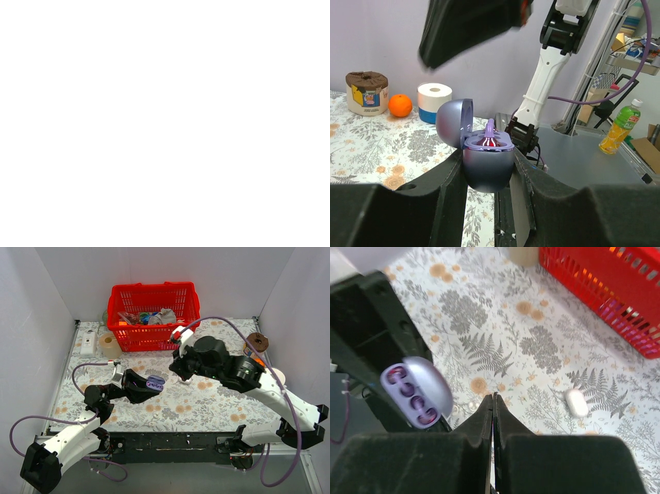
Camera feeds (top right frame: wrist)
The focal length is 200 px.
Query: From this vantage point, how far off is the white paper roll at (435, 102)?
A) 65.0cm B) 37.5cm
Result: A)
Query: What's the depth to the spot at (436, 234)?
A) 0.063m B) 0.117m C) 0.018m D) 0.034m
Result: A)
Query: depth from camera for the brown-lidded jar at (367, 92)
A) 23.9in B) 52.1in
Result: A)
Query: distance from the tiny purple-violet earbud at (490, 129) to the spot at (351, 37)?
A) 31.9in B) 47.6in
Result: A)
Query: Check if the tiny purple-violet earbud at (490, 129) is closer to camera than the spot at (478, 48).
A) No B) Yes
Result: B)
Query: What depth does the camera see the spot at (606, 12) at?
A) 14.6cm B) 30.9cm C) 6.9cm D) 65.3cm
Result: D)
